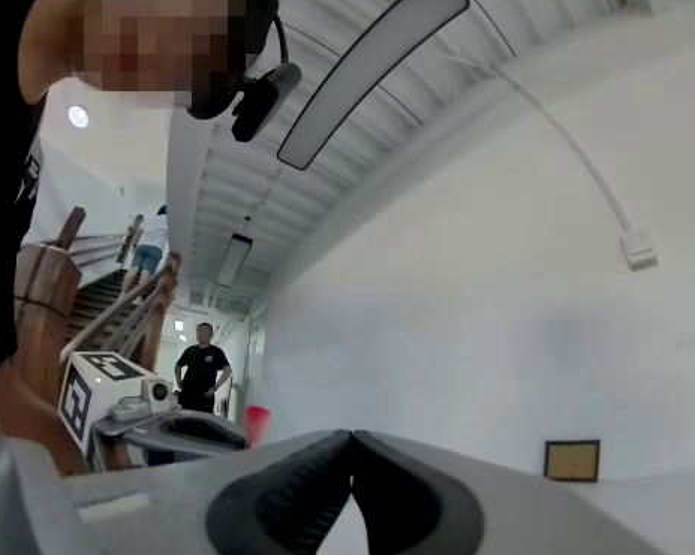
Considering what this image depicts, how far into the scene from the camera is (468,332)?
0.848 meters

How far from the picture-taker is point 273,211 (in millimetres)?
2678

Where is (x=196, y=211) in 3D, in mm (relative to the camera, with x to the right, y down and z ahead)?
(-1886, -893, 2582)

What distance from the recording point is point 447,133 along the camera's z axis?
53.56 inches

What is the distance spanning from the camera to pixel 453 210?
1.135 m

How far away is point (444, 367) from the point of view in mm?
880

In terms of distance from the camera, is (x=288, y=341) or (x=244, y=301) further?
(x=244, y=301)

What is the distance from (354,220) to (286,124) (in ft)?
3.256

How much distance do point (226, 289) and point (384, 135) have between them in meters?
4.147

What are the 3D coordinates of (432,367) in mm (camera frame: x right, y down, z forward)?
(389, 401, 930)

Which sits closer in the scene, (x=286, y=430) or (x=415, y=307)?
(x=415, y=307)

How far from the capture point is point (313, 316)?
2.091 meters

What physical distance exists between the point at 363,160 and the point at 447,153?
91.8 cm

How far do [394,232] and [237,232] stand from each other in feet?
7.900

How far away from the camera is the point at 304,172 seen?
2182mm

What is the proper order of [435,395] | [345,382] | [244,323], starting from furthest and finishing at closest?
[244,323]
[345,382]
[435,395]

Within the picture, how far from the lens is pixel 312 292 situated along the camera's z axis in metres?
2.286

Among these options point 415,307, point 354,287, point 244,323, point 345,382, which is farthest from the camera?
point 244,323

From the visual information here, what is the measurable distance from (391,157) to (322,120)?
2.508 ft

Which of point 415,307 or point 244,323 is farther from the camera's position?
point 244,323

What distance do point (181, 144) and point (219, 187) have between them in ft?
2.354

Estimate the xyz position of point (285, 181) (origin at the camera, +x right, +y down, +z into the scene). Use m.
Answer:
(-0.636, -1.005, 2.280)

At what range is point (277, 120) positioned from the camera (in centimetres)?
168.6
